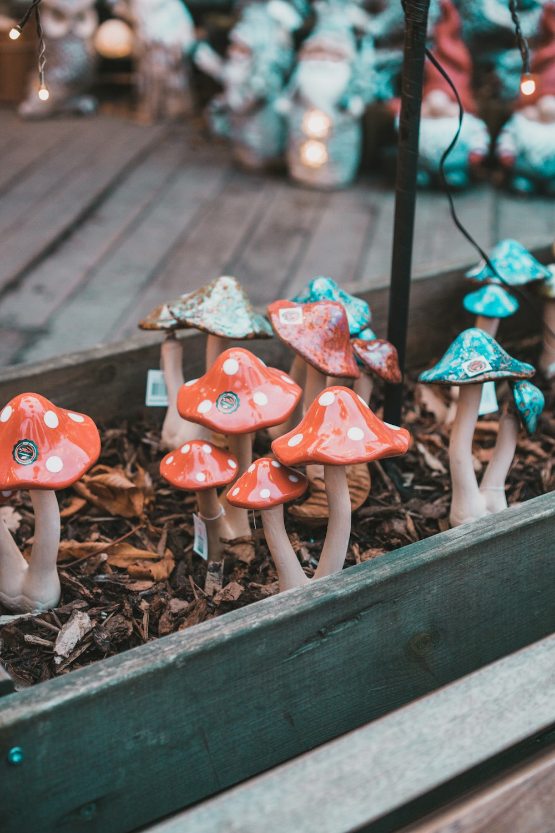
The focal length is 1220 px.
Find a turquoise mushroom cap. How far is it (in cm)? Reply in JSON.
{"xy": [475, 362], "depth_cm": 132.4}
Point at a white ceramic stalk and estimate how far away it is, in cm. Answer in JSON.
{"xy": [463, 459], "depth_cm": 143.3}
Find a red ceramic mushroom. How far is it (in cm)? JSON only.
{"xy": [338, 449], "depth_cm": 118.2}
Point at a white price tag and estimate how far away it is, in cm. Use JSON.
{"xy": [201, 538], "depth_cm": 139.2}
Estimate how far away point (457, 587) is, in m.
1.248
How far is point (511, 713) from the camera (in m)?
1.096
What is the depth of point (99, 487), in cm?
150.6
